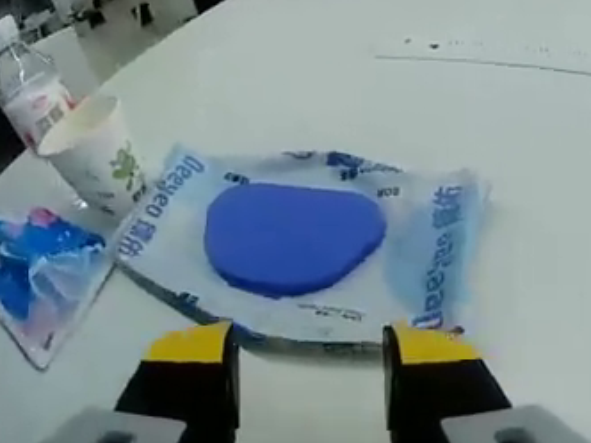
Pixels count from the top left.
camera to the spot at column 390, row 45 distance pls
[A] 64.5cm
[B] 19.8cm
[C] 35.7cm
C
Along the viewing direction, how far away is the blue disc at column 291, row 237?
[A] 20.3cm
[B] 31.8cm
A
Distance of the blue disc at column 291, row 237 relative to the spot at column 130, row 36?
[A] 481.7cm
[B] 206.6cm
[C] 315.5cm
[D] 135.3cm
A
